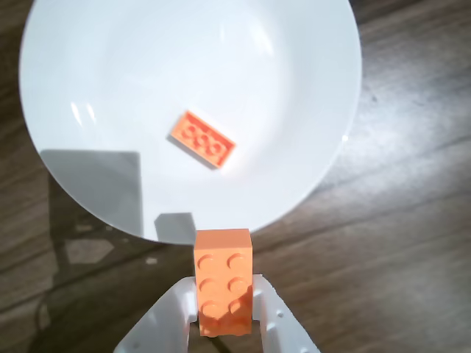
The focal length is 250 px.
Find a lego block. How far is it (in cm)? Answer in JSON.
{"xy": [223, 251], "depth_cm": 9.3}
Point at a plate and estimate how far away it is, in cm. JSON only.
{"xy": [113, 70], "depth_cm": 14.7}
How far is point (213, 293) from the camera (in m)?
0.095
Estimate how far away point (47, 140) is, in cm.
13.6
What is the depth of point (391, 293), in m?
0.152
